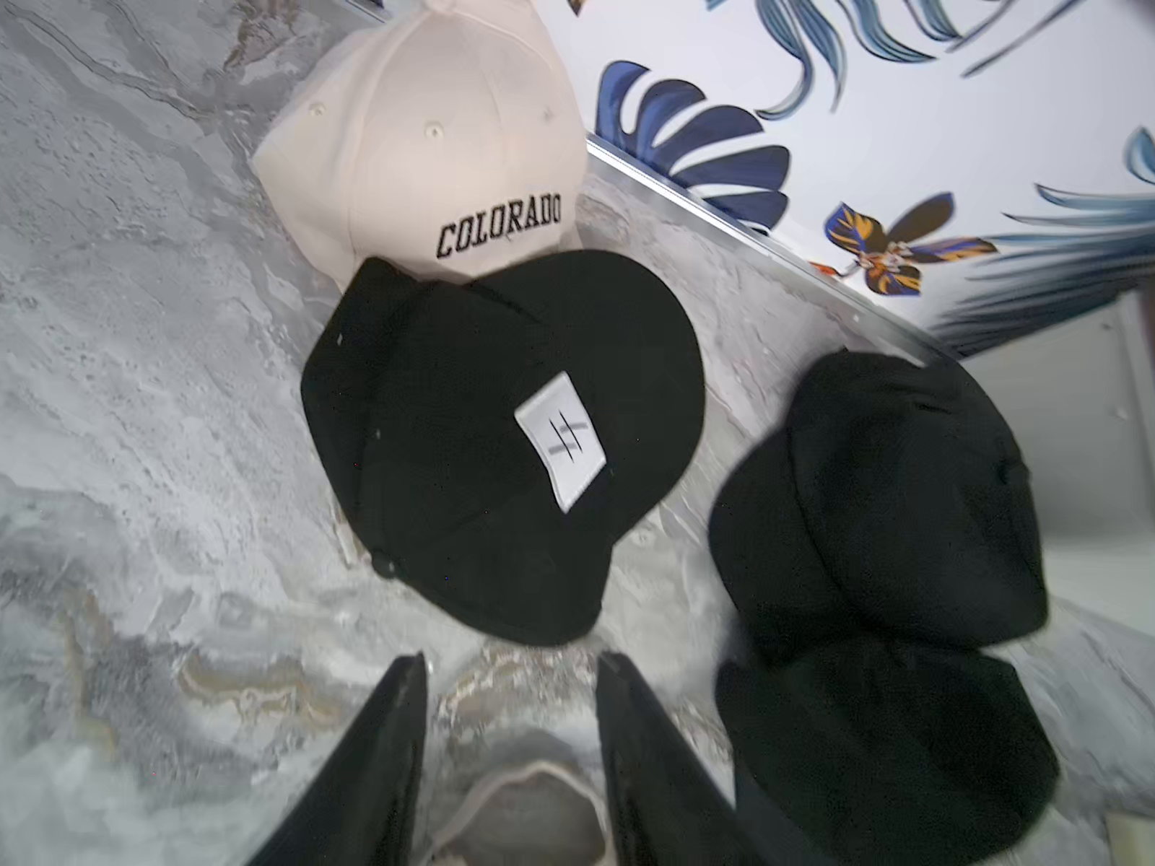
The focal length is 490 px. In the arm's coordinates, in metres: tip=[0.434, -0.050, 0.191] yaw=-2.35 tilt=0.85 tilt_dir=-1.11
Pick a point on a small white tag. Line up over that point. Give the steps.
Small white tag: pixel (551, 416)
Spot straight below the gripper: (397, 620)
Gap right in the picture ~ 0.056 m
Gap up in the picture ~ 0.087 m
Picture right, in the arm's axes = (cos(yaw), sin(yaw)) = (cos(-2.35), sin(-2.35)) = (-0.703, -0.711)
Picture up, in the arm's axes = (-sin(yaw), cos(yaw)) = (0.711, -0.703)
Move = gap right * picture right + gap up * picture up = 0.056 * (-0.703, -0.711) + 0.087 * (0.711, -0.703) = (0.022, -0.101) m
New position = tip + move = (0.434, -0.050) + (0.022, -0.101) = (0.456, -0.151) m
Distance to move = sqrt(0.022**2 + (-0.101)**2) = 0.103 m
Already lined up (within 0.02 m)? 0.103 >= 0.02, so no
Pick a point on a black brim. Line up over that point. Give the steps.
Black brim: pixel (797, 611)
Spot straight below the gripper: (397, 620)
Gap right in the picture ~ 0.258 m
Gap up in the picture ~ -0.001 m
Picture right, in the arm's axes = (cos(yaw), sin(yaw)) = (cos(-2.35), sin(-2.35)) = (-0.703, -0.711)
Picture up, in the arm's axes = (-sin(yaw), cos(yaw)) = (0.711, -0.703)
Move = gap right * picture right + gap up * picture up = 0.258 * (-0.703, -0.711) + (-0.001) * (0.711, -0.703) = (-0.182, -0.183) m
New position = tip + move = (0.434, -0.050) + (-0.182, -0.183) = (0.252, -0.233) m
Distance to move = sqrt((-0.182)**2 + (-0.183)**2) = 0.258 m
Already lined up (within 0.02 m)? 0.258 >= 0.02, so no
